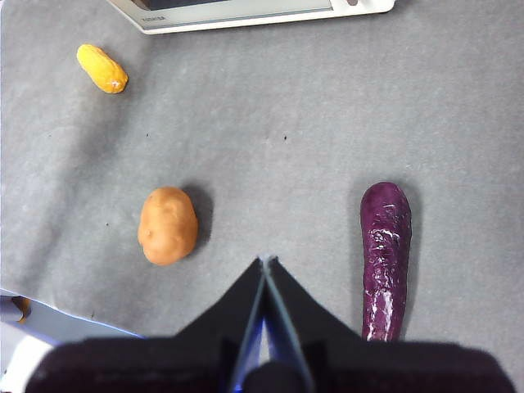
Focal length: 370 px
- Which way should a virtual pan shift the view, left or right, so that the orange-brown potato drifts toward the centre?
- left
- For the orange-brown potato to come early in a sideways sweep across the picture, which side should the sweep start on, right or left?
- left
